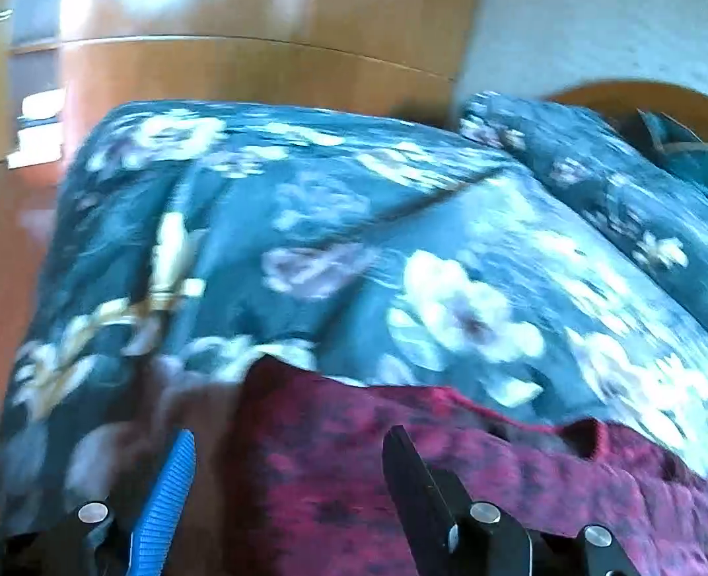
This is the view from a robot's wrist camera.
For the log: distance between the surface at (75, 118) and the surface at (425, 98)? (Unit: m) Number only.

1.917

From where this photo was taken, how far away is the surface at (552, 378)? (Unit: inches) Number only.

14.1

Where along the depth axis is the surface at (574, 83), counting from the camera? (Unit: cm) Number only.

163.7

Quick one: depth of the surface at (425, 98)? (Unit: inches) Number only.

90.2

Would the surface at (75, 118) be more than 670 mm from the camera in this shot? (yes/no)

Yes.

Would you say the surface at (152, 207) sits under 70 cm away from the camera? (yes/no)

Yes.

